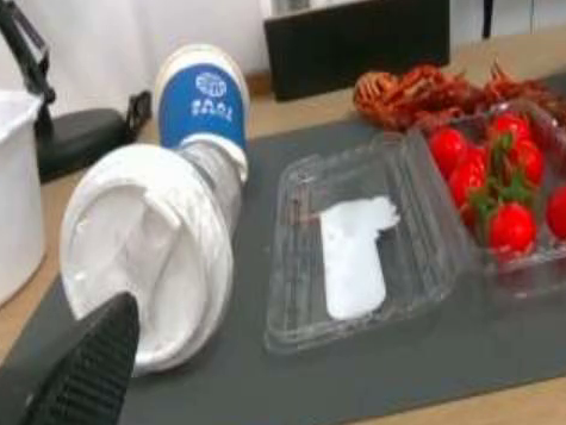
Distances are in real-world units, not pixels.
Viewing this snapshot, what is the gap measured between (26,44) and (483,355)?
608mm

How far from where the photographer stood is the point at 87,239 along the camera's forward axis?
0.290m

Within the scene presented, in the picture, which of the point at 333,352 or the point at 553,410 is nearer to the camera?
the point at 553,410

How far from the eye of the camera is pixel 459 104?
524 millimetres

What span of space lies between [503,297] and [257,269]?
15.8 cm

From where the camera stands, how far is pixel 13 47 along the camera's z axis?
0.692 m

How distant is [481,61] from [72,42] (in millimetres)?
552

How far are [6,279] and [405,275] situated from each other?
0.278m

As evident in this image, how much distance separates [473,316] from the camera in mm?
294

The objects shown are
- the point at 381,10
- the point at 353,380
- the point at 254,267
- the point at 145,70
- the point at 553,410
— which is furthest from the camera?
the point at 145,70

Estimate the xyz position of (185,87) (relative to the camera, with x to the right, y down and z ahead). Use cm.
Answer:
(-8.3, -8.1, 51.5)

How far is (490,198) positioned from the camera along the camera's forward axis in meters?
0.360

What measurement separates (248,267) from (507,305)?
0.169 m

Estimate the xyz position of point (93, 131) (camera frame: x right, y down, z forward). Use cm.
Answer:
(-21.4, -6.8, 68.2)

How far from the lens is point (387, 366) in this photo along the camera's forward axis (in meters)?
0.277

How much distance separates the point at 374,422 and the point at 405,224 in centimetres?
13.9

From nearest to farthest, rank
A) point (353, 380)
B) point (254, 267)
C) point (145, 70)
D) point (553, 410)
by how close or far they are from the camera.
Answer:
point (553, 410) → point (353, 380) → point (254, 267) → point (145, 70)

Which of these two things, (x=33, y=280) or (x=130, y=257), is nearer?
(x=130, y=257)

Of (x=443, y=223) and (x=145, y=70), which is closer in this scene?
(x=443, y=223)

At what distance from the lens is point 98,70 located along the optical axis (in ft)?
2.756

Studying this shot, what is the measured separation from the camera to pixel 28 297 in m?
0.426

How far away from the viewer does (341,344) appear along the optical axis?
299 mm

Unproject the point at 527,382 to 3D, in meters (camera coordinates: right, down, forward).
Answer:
(0.108, 0.057, 0.249)
